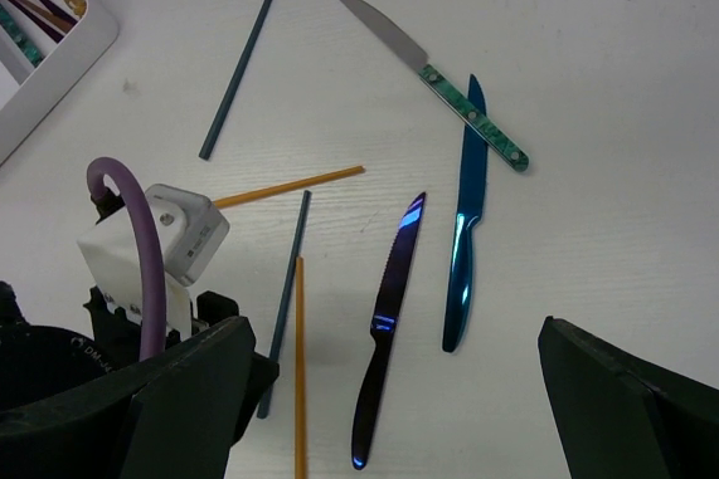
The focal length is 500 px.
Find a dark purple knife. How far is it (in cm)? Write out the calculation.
Position in the image: (398, 267)
Edge pixels: (353, 465), (411, 204)
Size in the image = sqrt((411 - 353)^2 + (465 - 204)^2) = 267 px
Real size ≈ 20.3 cm
Depth = focal length * real size / size in the image = 500 * 20.3 / 267 = 38.0 cm
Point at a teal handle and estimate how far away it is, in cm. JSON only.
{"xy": [445, 91], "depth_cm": 38.1}
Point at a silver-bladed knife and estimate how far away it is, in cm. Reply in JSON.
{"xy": [392, 35], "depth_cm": 40.4}
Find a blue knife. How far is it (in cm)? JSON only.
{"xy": [474, 155], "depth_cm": 37.7}
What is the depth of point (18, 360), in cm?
15.4
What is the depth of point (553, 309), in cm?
35.3
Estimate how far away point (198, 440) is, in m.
0.111
